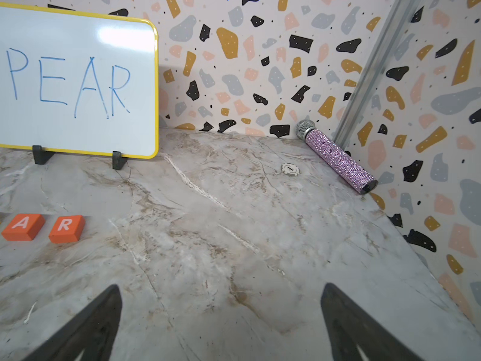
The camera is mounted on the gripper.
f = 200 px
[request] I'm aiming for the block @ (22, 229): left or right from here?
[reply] Left
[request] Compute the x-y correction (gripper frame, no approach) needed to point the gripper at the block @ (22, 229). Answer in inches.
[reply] Left: 10 in, then down: 3 in
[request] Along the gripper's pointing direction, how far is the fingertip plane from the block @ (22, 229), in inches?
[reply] About 5 in
